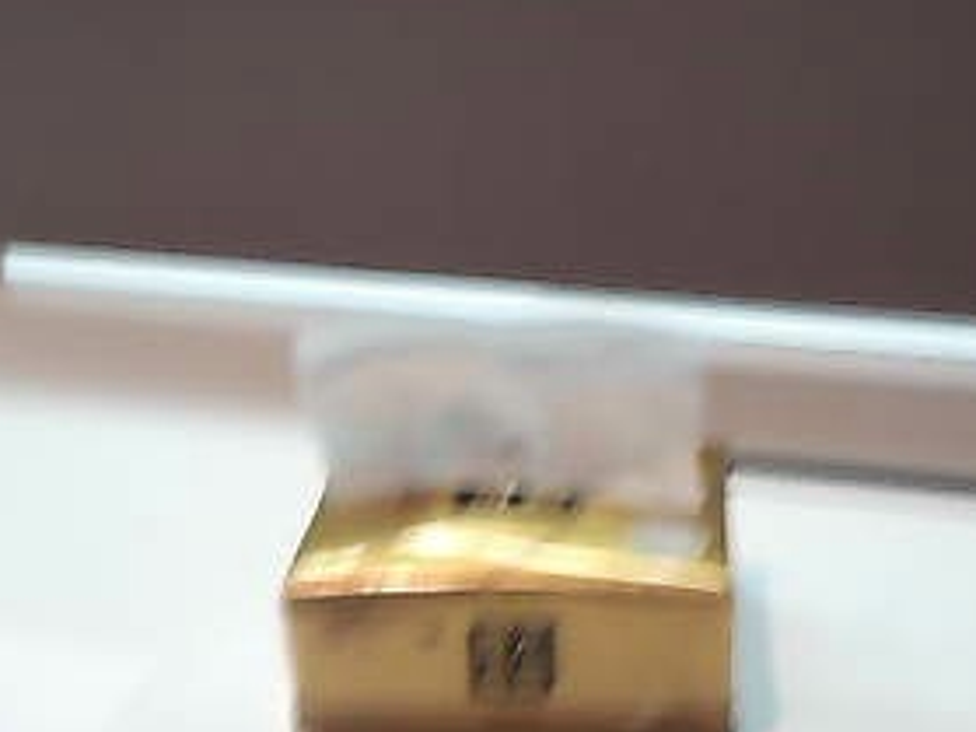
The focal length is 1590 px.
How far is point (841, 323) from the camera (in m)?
0.79
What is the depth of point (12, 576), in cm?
58.8
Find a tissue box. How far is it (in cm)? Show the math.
Location: (474, 611)
Endpoints: (285, 597), (729, 597)
Size in pixels = 729 - 285 = 444 px
Actual size ≈ 12.9 cm
Distance = focal length · actual size / size in pixels = 1590 · 12.9 / 444 = 46.2 cm
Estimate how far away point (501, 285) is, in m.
0.79
